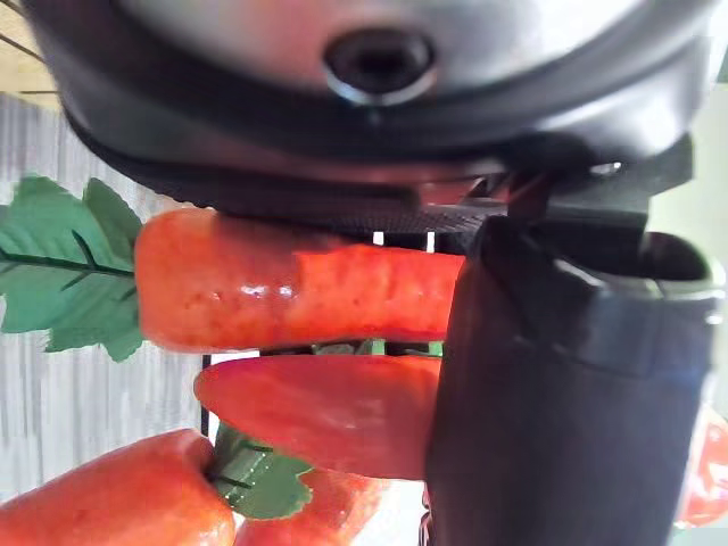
Please tell me whether the spot at pixel (342, 231) or the spot at pixel (488, 163) is farther from the camera.
the spot at pixel (342, 231)
Where along the depth axis is the spot at pixel (412, 406), counting from the camera?
~7.4 cm
Depth reading at the spot at pixel (344, 356)?
~8.2 cm
From the spot at pixel (342, 231), how far is the spot at pixel (164, 282)?
~4.2 cm
is the camera less than 4 cm away from the spot at pixel (164, 282)
no
Is the spot at pixel (221, 300) out past 3.7 cm from the camera?
yes
Using depth, how far is the spot at pixel (488, 163) from the spot at pixel (696, 493)?
~10.3 cm
What is the depth value of the spot at pixel (696, 493)?
~8.5 cm
